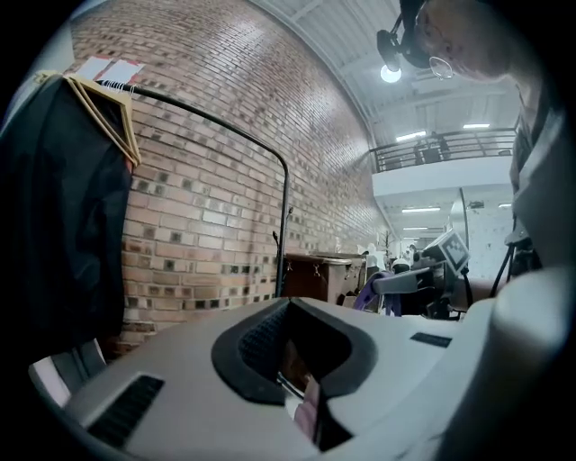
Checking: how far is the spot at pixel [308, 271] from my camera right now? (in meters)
Approx. 0.710 meters.
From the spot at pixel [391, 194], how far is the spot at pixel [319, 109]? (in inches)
Approx. 109.7 inches.
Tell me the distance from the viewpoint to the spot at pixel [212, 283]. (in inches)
Approx. 23.6 inches.
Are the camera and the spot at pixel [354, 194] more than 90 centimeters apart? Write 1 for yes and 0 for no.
1
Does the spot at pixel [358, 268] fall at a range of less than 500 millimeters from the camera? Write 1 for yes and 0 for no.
0
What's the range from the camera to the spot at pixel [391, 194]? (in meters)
Approx. 2.967 meters.
